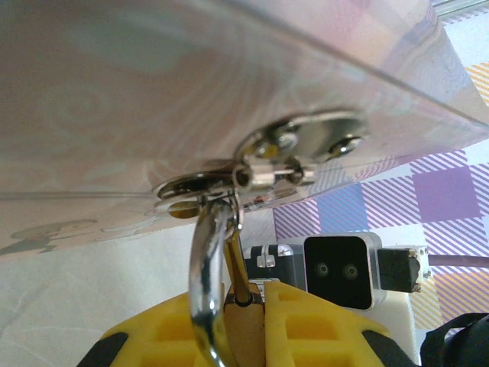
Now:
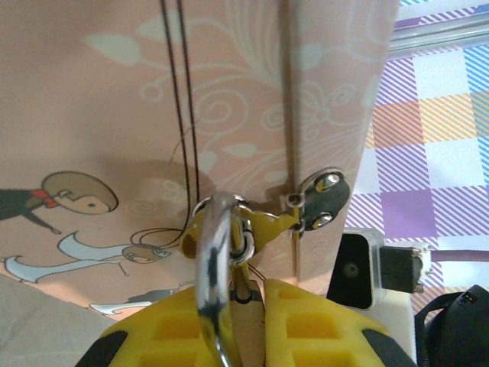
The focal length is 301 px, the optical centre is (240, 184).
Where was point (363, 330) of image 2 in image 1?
on the gripper
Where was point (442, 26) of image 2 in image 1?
out of view
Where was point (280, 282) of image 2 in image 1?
moved
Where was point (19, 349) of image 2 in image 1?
[31, 320]
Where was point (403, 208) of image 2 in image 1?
[440, 192]
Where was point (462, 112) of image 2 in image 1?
out of view
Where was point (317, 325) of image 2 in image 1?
on the gripper
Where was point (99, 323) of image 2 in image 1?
[112, 304]
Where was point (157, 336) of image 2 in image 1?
on the gripper
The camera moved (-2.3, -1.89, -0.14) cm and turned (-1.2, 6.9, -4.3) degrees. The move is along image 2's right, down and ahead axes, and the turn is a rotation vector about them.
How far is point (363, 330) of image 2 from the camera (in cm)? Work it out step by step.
In image 1: it moves with the camera, so can't triangulate
Depth ≈ 6.2 cm
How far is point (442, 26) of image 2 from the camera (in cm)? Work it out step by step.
In image 1: out of view, so can't triangulate
Depth ≈ 56.2 cm
